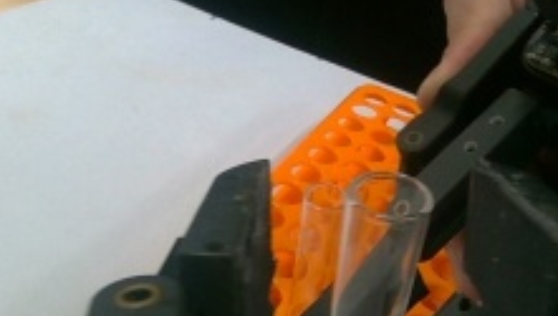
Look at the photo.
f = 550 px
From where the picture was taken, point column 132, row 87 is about 44.4 cm away.
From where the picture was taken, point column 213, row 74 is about 48.0 cm away.
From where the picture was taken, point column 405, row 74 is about 111.9 cm away.
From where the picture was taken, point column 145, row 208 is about 33.5 cm away.
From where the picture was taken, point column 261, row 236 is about 8.8 cm away.
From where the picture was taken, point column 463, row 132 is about 14.2 cm away.
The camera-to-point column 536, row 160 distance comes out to 15.0 cm.
